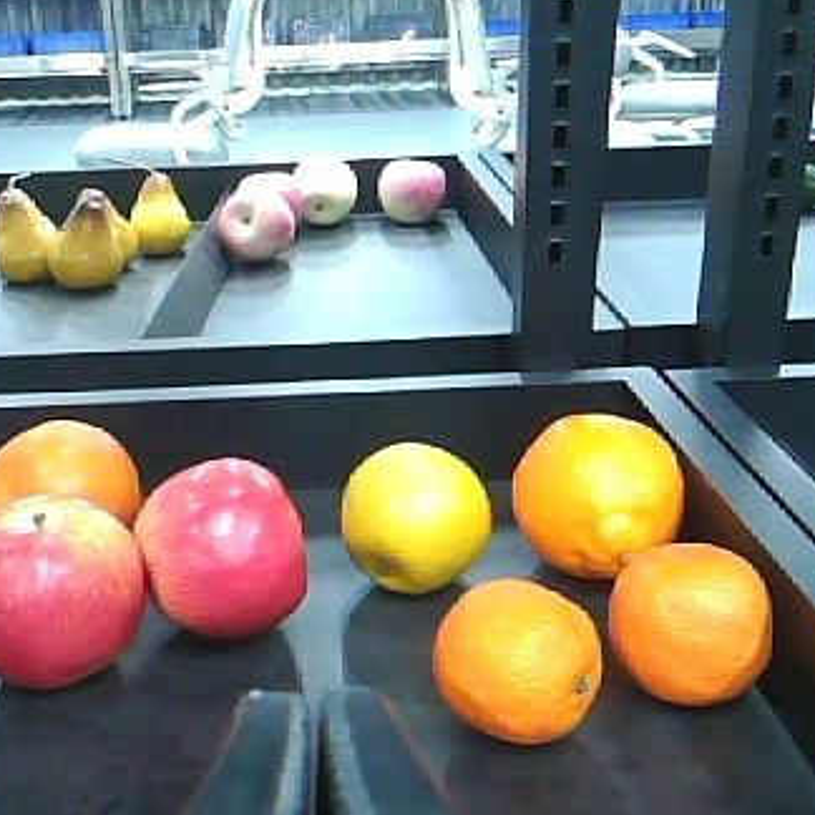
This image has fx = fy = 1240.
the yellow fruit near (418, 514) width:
3.2 inches
